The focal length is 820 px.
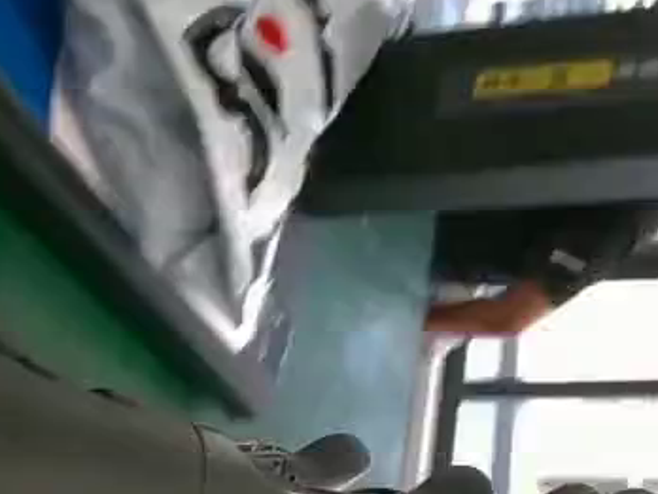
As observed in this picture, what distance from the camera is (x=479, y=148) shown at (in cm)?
54.9

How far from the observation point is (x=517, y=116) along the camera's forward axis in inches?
21.81

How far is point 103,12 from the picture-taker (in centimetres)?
34.0

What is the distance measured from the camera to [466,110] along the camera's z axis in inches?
22.58

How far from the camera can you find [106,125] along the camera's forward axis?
14.15 inches

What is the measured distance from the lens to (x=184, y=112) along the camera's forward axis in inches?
14.33

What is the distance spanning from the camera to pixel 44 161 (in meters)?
0.338

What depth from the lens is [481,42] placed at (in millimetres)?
610

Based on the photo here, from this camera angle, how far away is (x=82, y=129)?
0.359m
